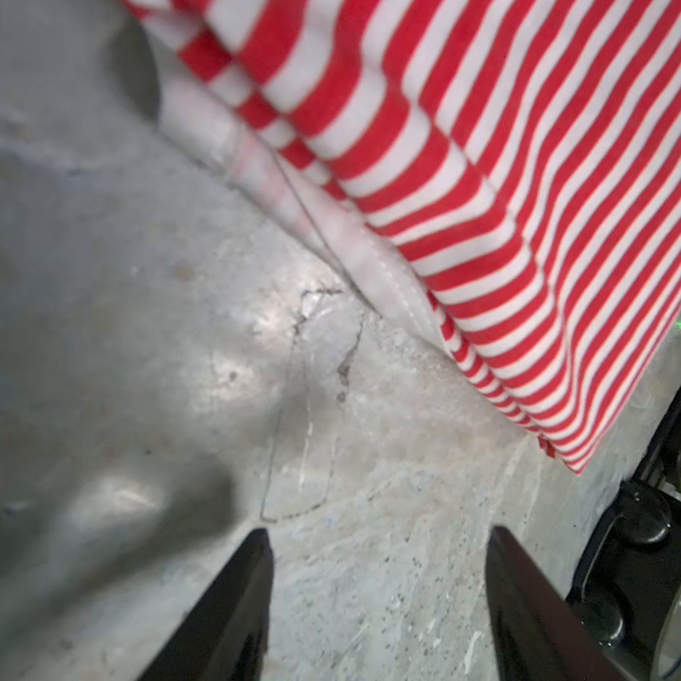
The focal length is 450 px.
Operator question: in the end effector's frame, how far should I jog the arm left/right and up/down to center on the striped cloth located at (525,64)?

You'd move 1.3 inches right and 3.4 inches up.

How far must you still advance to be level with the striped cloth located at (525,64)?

Approx. 1.9 inches.

